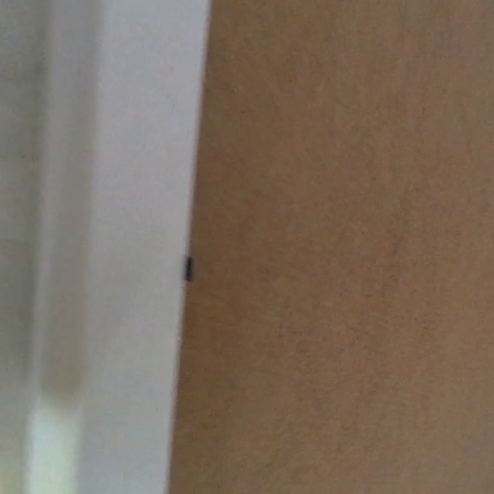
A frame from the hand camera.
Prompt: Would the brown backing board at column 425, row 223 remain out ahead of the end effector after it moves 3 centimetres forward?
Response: yes

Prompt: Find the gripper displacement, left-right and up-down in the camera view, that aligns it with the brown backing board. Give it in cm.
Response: right: 5.6 centimetres and up: 1.3 centimetres

